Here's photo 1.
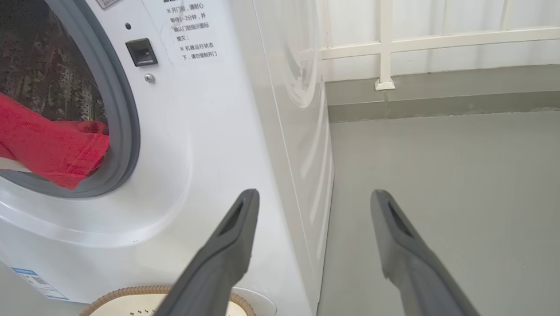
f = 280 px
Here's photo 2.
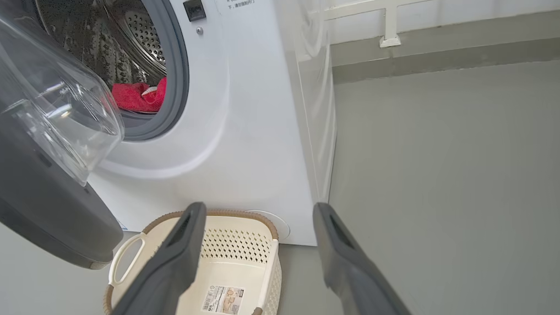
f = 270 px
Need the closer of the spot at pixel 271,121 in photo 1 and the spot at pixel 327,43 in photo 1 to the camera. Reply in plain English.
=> Between the spot at pixel 271,121 in photo 1 and the spot at pixel 327,43 in photo 1, the one that comes first in depth is the spot at pixel 271,121 in photo 1.
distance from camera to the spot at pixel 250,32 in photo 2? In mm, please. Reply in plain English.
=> From the look of it, the spot at pixel 250,32 in photo 2 is 314 mm from the camera.
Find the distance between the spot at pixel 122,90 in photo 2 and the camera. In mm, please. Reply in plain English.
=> The spot at pixel 122,90 in photo 2 lies at roughly 524 mm from the camera.
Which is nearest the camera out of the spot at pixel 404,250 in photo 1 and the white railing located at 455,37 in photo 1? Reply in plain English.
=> Out of the spot at pixel 404,250 in photo 1 and the white railing located at 455,37 in photo 1, closest to the camera is the spot at pixel 404,250 in photo 1.
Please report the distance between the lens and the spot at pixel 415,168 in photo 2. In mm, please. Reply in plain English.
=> The range from the camera to the spot at pixel 415,168 in photo 2 is 720 mm.
